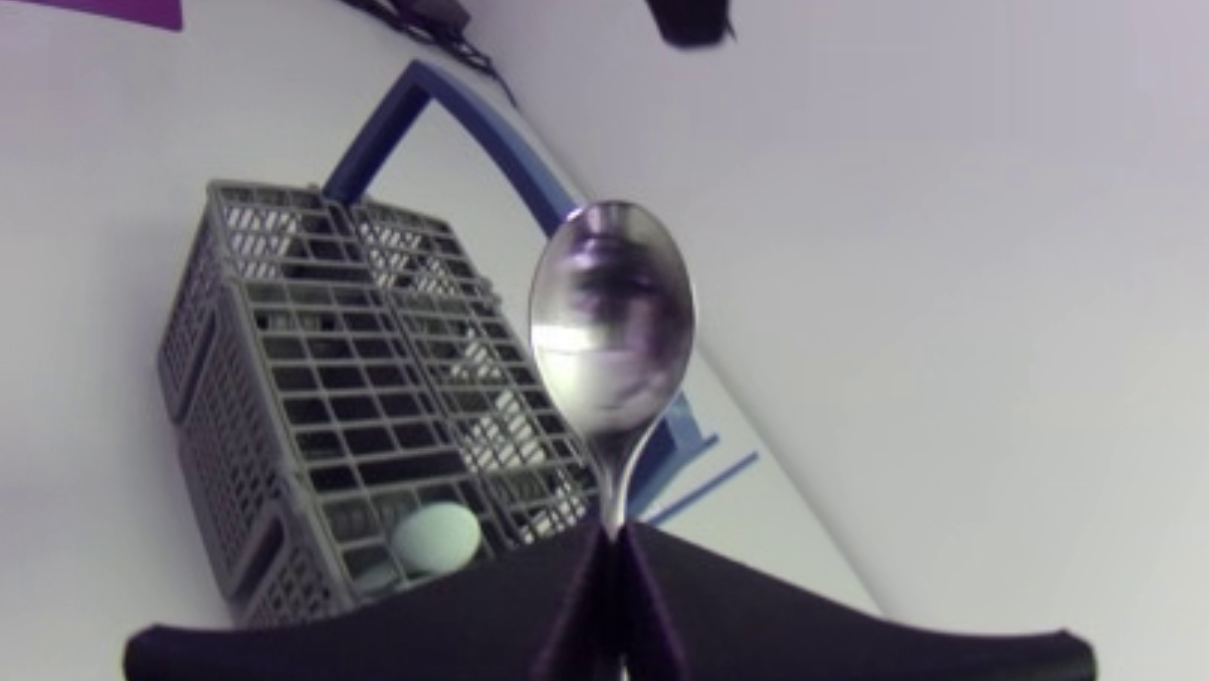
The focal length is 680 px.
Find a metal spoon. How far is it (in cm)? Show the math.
Pixel: (610, 297)
Edges: (541, 368), (685, 368)
Size in pixels = 685 - 541 = 144 px
True size ≈ 2.5 cm
Depth = focal length * true size / size in pixels = 680 * 2.5 / 144 = 11.8 cm
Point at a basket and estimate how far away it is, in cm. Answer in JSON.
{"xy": [359, 404], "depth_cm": 24.1}
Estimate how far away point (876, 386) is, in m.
0.698
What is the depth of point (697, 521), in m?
0.560
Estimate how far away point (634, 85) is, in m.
0.884
